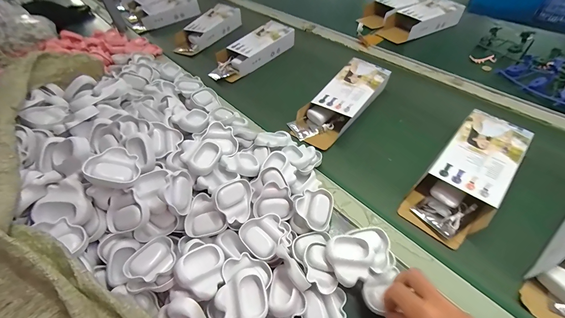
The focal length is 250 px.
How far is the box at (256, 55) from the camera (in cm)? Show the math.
Endpoints: (210, 77), (292, 28)
Actual size ≈ 28.4 cm
Apparent size = √((292 - 210)² + (77 - 28)²) = 96 px
Distance = focal length × actual size / apparent size = 250 × 28.4 / 96 = 74.0 cm
